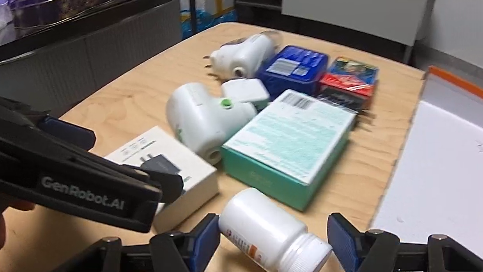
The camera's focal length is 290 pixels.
The longest measurement of the white pill bottle is around 5.1 cm.
The white pill bottle is roughly 2.7 cm across.
Going straight from the teal carton at pixel (284,153) to the white charger box at pixel (154,150) covers 9.5 cm.
